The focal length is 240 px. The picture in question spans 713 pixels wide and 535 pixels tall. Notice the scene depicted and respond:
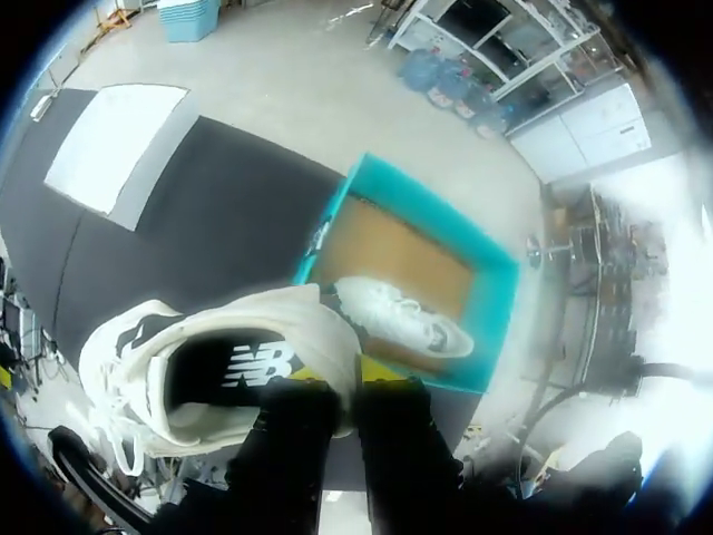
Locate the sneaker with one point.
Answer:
(213, 373)

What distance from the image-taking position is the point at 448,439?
0.510 metres

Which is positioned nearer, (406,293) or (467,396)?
(406,293)

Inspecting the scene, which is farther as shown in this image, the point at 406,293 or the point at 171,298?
the point at 406,293

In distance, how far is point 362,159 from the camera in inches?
13.00

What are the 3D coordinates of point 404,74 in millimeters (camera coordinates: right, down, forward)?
(473, -1672, 1448)

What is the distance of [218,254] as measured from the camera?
0.383m

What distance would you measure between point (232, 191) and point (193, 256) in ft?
0.477

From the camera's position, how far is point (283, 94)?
123.7 centimetres

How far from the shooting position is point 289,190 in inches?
17.00

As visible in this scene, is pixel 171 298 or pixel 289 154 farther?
pixel 289 154

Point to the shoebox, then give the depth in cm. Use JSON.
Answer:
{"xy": [504, 323], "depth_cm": 40.2}

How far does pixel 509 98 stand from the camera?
4.802ft

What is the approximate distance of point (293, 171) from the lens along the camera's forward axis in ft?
1.434

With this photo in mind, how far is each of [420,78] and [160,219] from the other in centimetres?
207.2

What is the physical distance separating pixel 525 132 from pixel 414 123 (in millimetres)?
1467

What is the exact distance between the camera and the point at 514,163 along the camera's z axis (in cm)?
194.0

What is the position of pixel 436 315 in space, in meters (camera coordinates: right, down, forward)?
(0.156, 0.083, 0.401)

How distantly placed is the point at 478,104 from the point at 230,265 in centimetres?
225.9
